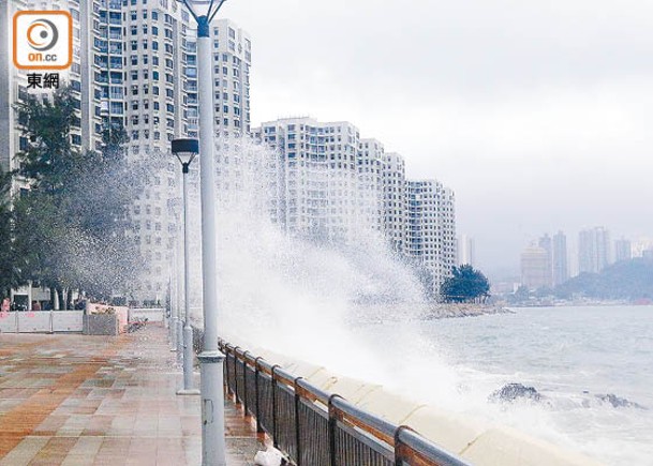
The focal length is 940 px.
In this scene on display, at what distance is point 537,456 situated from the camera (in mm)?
4648

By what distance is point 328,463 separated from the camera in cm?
731

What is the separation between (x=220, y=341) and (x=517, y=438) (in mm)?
13881

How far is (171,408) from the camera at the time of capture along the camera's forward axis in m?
14.7

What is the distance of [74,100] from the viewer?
229ft

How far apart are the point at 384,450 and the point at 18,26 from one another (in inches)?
1193

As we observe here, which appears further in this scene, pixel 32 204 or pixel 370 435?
pixel 32 204

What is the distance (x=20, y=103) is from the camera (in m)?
69.5

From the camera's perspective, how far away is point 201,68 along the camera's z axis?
857cm

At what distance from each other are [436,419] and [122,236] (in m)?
66.0

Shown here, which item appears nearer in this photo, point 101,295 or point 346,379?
point 346,379

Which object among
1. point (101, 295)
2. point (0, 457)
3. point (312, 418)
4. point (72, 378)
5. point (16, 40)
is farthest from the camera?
point (101, 295)

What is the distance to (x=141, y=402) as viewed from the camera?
15.6 metres

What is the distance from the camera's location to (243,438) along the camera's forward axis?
11.4 meters

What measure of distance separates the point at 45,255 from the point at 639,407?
1416 inches

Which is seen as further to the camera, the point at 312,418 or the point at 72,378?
the point at 72,378

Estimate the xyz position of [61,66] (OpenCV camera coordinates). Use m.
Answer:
(-8.52, -5.35, 30.34)

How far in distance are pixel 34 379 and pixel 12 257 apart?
3324 cm

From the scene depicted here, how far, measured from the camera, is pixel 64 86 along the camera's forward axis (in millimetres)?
69812

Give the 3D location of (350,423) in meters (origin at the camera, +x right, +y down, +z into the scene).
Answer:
(0.17, 1.36, 6.73)

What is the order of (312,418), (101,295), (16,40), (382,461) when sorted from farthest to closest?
(101,295) > (16,40) > (312,418) > (382,461)

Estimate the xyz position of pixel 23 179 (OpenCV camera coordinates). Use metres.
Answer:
(-25.05, -4.43, 77.88)

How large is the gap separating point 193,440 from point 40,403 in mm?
5076
